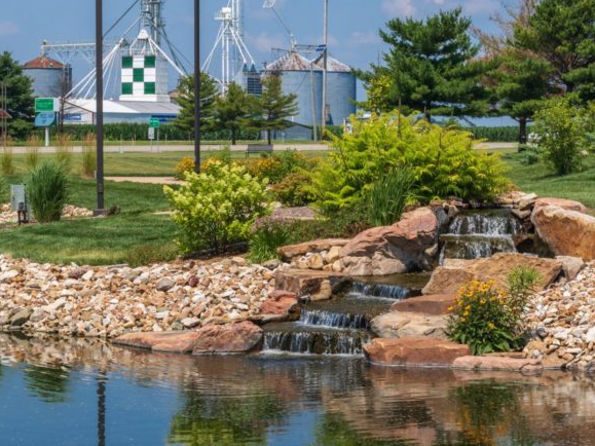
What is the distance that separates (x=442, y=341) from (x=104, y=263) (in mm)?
7955

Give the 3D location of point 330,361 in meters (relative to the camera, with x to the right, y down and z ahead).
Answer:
(0.45, 1.91, 16.56)

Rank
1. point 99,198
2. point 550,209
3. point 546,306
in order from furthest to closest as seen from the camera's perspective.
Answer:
1. point 99,198
2. point 550,209
3. point 546,306

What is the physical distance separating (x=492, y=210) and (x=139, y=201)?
480 inches

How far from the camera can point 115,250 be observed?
908 inches

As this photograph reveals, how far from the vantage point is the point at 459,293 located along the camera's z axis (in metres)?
16.7

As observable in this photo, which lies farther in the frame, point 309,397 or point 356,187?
point 356,187

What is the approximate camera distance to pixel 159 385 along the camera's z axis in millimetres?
14733

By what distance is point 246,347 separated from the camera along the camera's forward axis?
17.3 metres

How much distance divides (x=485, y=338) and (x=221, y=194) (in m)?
6.94

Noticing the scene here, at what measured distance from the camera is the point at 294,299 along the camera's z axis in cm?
1861

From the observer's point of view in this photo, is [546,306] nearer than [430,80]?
Yes

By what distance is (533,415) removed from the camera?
42.2ft

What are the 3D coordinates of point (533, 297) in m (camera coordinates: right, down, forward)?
(3.53, 1.11, 17.84)

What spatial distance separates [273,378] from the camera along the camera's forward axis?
50.1 feet

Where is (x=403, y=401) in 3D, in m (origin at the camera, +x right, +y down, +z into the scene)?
(1.21, 2.03, 13.68)

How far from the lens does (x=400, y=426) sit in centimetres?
1230

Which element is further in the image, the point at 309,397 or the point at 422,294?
the point at 422,294

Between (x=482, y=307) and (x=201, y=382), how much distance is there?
4.01 metres

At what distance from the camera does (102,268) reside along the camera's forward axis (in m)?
21.5

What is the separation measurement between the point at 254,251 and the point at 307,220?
2.61 meters

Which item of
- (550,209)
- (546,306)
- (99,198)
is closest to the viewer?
(546,306)

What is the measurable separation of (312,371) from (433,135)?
913cm
